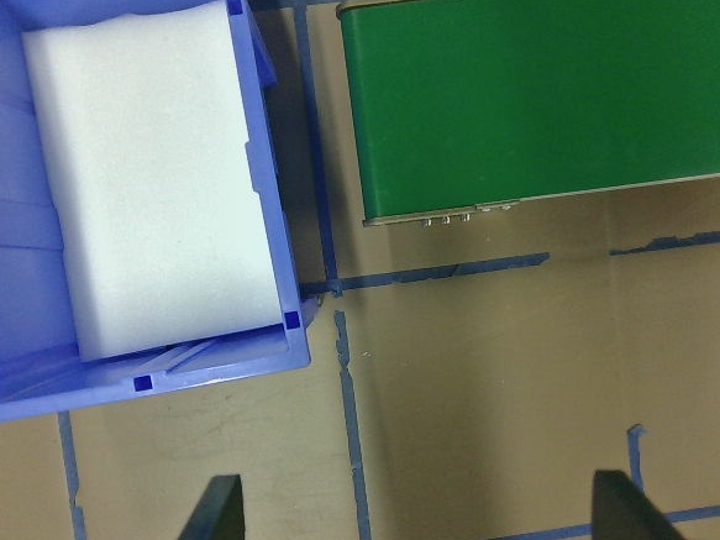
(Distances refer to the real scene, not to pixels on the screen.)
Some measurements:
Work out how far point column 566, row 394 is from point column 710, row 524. 17.7 cm
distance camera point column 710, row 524 49.7 cm
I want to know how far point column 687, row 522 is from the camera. 49.7 cm
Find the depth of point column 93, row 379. 38.2 cm
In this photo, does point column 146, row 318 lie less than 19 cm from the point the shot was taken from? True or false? false
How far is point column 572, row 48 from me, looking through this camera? 41.1 cm
